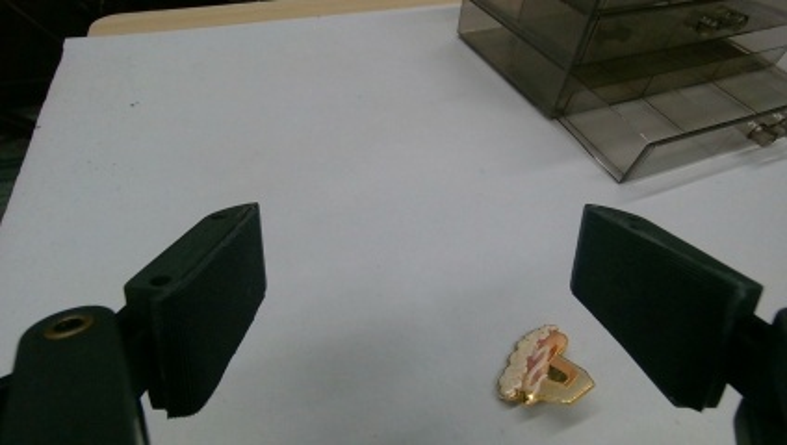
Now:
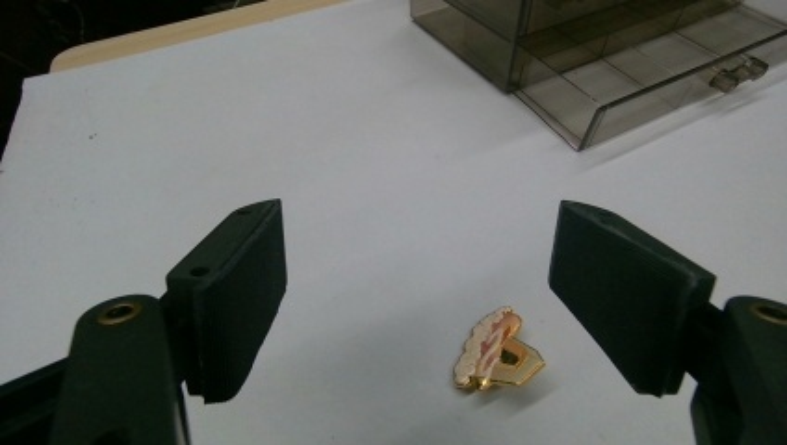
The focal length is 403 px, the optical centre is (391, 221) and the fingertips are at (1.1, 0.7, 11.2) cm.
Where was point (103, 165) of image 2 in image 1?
[142, 135]
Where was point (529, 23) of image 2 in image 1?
[585, 53]
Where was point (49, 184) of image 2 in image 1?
[86, 146]
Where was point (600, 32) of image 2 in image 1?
[642, 73]
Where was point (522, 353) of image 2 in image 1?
[570, 372]
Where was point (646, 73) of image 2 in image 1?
[685, 118]
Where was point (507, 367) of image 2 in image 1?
[555, 384]
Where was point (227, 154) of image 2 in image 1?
[264, 141]
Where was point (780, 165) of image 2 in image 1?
out of view
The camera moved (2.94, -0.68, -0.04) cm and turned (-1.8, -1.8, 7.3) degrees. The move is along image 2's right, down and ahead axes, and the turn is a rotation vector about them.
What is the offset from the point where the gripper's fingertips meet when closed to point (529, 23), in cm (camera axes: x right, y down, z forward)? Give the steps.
Match in image 1: (585, 53)
Lens distortion: small
Corrected for the turn = (585, 53) rotated by (1.8, 1.8, -7.3) degrees = (579, 10)
Disparity in x = 579 - 529 = 50 px
Pixels from centre = 579 - 391 = 188 px
Depth = (focal length * move right - pixels from centre * move ahead) / disparity = (403 * 2.94 - 188 * (-0.04)) / 50 = (1184.82 - (-7.52)) / 50 = 1192.34 / 50 = 23.8 cm
Right of the camera ≈ 8.2 cm
Down from the camera ≈ -11.9 cm
From the fingertips = (right, down, depth) - fingertips = (8.2, -11.9, 23.8) - (1.1, 0.7, 11.2) = (7.1, -12.6, 12.6) cm
Would closing now pinch that exact spot? no
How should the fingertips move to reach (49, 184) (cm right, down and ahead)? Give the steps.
Match in image 1: (86, 146)
Lens distortion: small
Corrected for the turn = (86, 146) rotated by (1.8, 1.8, -7.3) degrees = (96, 173)
Disparity in x = 96 - 49 = 47 px
Pixels from centre = 96 - 391 = -295 px
Depth = (focal length * move right - pixels from centre * move ahead) / disparity = (403 * 2.94 - (-295) * (-0.04)) / 47 = (1184.82 - 11.8) / 47 = 1173.02 / 47 = 25.0 cm
Right of the camera ≈ -21.5 cm
Down from the camera ≈ -2.3 cm
From the fingertips = (right, down, depth) - fingertips = (-21.5, -2.3, 25.0) - (1.1, 0.7, 11.2) = (-22.6, -3.0, 13.8) cm
Would closing now pinch that exact spot? no
